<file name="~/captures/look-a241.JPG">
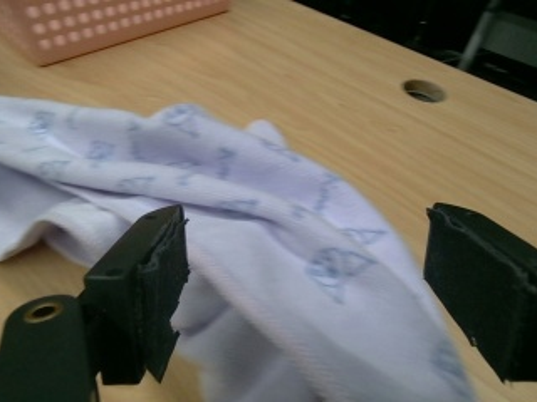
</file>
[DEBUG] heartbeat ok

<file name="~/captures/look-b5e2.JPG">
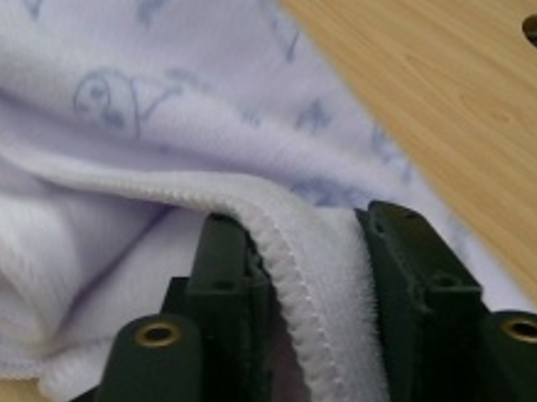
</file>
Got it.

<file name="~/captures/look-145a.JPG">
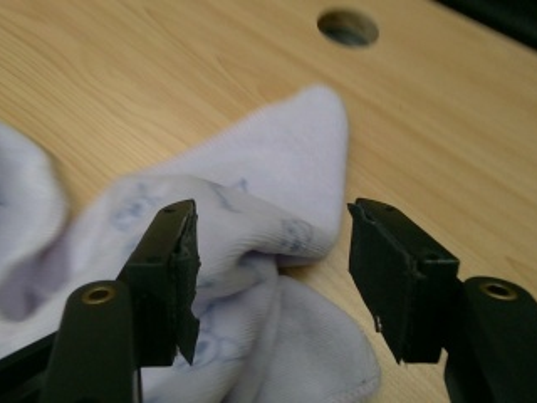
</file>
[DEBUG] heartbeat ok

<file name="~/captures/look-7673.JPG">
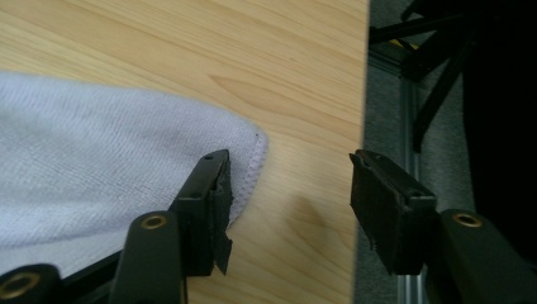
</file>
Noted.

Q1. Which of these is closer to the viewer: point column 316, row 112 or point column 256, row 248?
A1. Point column 256, row 248.

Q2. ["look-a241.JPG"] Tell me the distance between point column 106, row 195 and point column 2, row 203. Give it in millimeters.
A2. Approximately 82 millimeters.

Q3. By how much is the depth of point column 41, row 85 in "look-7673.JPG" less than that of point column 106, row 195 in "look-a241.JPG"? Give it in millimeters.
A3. 119 millimeters.

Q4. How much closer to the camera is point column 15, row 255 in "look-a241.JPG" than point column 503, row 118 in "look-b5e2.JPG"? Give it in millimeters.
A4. 50 millimeters.

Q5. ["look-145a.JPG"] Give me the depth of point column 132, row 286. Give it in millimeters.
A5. Approximately 66 millimeters.

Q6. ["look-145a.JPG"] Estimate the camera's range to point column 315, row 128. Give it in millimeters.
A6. Approximately 224 millimeters.

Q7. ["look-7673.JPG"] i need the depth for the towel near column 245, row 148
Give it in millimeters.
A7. Approximately 100 millimeters.

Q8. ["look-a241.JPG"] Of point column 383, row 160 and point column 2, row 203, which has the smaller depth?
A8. Point column 2, row 203.

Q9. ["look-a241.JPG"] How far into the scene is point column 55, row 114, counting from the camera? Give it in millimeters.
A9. Approximately 258 millimeters.

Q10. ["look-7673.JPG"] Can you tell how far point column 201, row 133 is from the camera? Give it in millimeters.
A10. Approximately 97 millimeters.

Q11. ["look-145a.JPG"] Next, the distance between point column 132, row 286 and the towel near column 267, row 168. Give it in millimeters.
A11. Approximately 147 millimeters.

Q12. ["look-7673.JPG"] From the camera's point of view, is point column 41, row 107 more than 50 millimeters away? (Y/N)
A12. Y.

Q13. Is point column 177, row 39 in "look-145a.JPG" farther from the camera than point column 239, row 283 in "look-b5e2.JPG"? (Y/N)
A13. Y.

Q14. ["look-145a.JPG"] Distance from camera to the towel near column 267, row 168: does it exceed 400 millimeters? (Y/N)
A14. N.

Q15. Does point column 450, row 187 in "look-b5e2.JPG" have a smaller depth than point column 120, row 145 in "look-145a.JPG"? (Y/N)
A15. N.

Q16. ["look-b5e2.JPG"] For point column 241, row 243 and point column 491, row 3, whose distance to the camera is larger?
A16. Point column 491, row 3.

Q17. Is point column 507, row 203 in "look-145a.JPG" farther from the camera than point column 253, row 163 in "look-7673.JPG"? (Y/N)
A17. Y.

